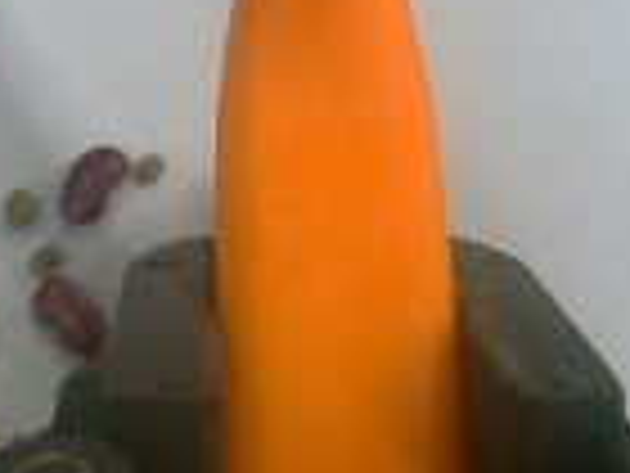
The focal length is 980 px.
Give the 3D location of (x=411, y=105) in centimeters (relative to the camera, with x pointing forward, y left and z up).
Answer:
(8.7, -0.8, 1.1)

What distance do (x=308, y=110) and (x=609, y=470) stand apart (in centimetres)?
3.8

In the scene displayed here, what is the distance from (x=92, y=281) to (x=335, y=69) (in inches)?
3.10

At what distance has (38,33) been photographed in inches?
6.55

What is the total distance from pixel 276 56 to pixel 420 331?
1.04 inches

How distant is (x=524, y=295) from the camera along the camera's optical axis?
0.302 ft

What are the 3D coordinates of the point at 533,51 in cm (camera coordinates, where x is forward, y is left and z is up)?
(20.7, -4.4, 3.7)

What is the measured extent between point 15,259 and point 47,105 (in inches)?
1.11

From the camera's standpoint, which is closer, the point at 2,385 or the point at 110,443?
the point at 110,443

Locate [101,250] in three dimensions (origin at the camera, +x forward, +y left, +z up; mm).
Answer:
(154, 34, -2)

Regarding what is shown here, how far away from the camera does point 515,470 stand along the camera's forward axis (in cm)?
7.6

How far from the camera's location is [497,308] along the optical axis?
8.8 cm

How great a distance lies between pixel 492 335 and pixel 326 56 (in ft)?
0.090

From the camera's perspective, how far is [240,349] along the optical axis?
0.268 feet

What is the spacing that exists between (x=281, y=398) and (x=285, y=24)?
3.2 centimetres

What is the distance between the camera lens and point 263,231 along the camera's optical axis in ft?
0.270

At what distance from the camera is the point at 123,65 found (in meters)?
0.170

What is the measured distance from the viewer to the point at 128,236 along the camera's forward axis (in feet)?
0.514

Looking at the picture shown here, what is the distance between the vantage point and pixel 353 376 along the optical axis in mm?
79
